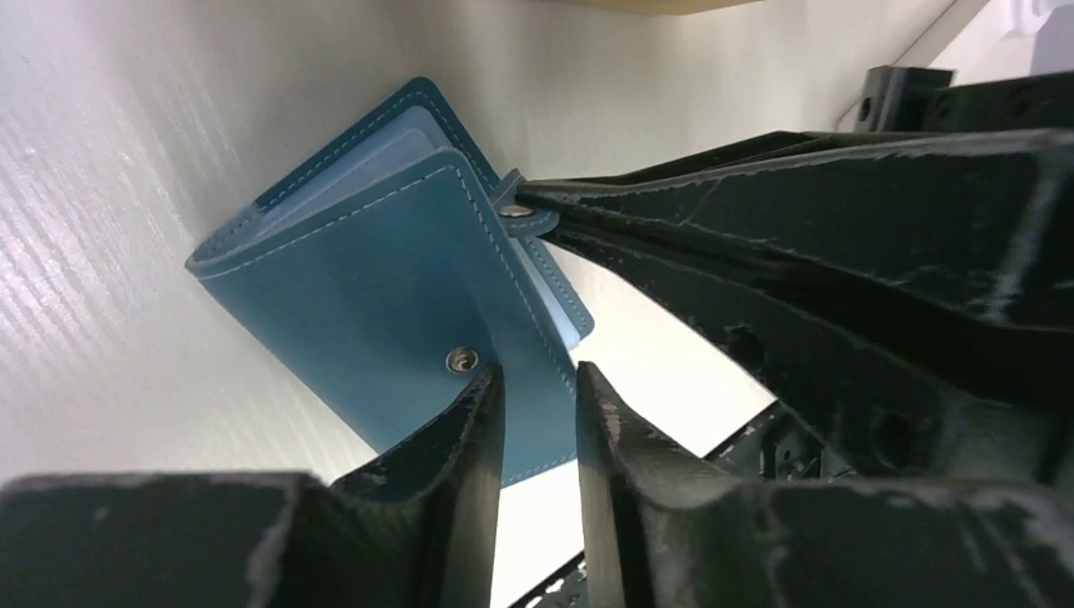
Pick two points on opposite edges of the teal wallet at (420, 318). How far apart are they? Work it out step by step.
True span ≈ 7.5 cm
Endpoints: (329, 406), (532, 212)
Span in the image = √((532 - 329)² + (406 - 212)²) = 281 px
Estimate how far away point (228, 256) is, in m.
0.12
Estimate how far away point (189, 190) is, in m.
0.13
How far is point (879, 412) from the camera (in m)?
0.08
